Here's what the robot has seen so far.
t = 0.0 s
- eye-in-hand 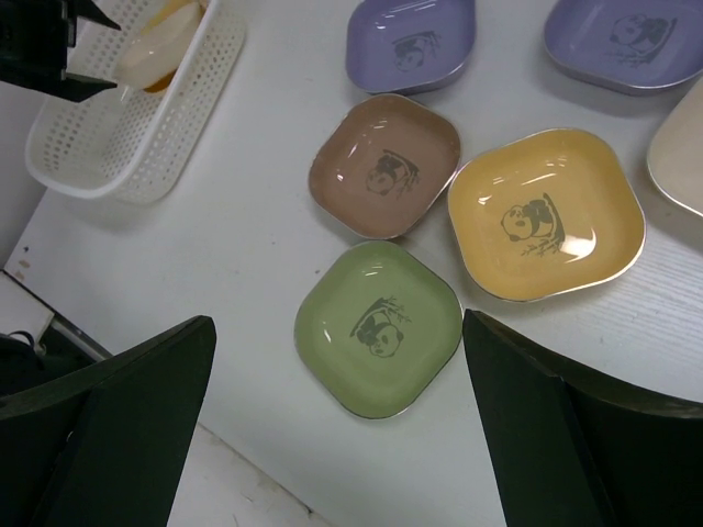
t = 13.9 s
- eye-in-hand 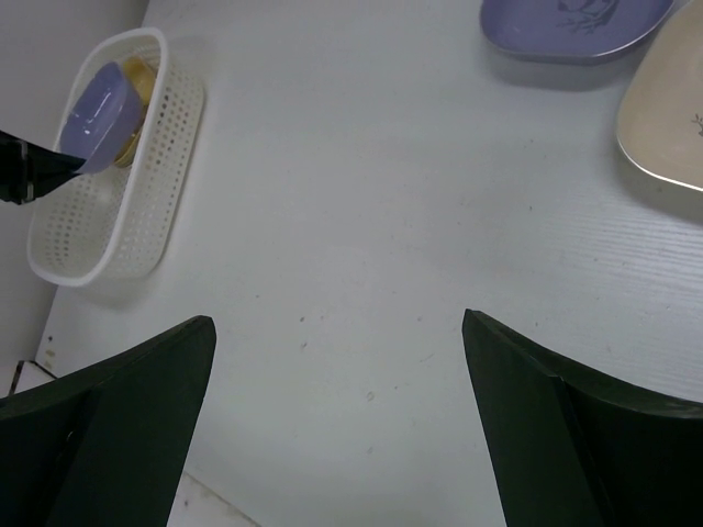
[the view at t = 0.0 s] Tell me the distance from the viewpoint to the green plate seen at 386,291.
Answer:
426 millimeters
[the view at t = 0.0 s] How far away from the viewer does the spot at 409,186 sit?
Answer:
451 millimeters
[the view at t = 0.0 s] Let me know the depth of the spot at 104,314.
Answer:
573 millimeters
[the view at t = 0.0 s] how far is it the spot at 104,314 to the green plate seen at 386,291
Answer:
393 millimeters
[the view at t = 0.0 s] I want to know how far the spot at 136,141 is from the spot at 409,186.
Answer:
432 millimeters
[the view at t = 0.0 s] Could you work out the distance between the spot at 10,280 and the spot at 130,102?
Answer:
335 millimeters
